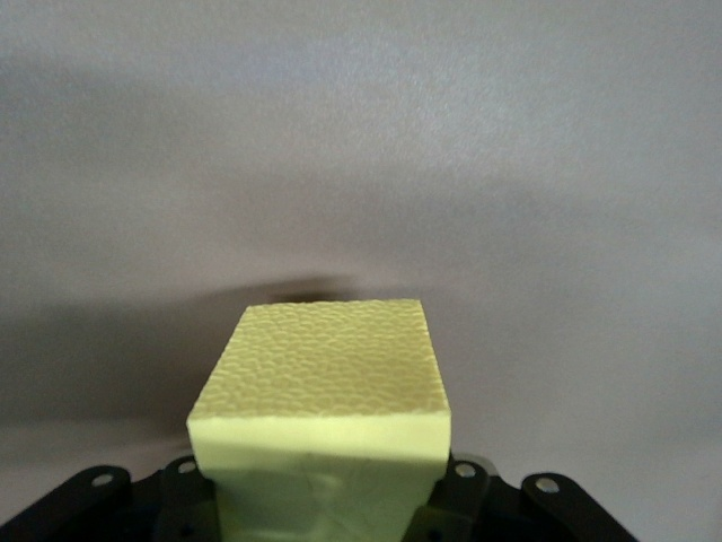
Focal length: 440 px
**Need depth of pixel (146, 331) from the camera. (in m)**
Roughly 0.162 meters.

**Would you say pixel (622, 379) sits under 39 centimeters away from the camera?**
Yes.

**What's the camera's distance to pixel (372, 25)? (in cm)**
Roughly 14.9 centimeters.

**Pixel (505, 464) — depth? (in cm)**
Roughly 24.7 centimeters.

